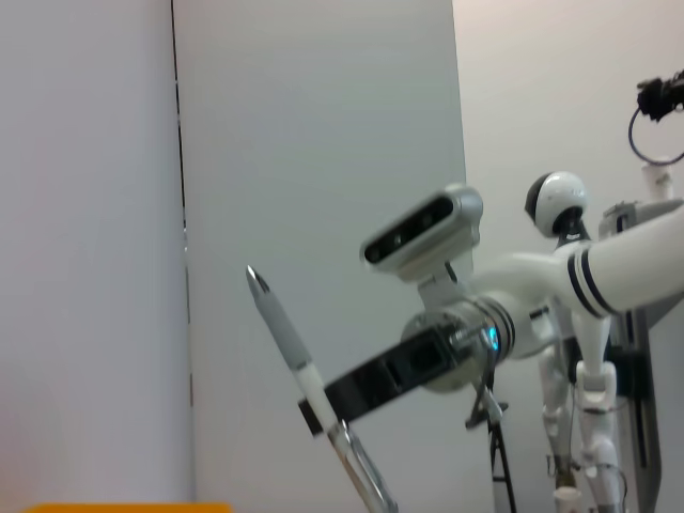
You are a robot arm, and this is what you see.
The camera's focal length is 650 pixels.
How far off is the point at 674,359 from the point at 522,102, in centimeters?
~104.8 centimeters
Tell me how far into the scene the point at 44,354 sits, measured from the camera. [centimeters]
It's about 62.6 centimeters away.
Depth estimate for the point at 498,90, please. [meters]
Depth: 2.430 meters.
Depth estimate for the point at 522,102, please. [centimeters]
I'd estimate 241.2 centimeters.
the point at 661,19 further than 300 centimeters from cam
No.
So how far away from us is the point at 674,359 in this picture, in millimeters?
It's 1914 millimeters away.
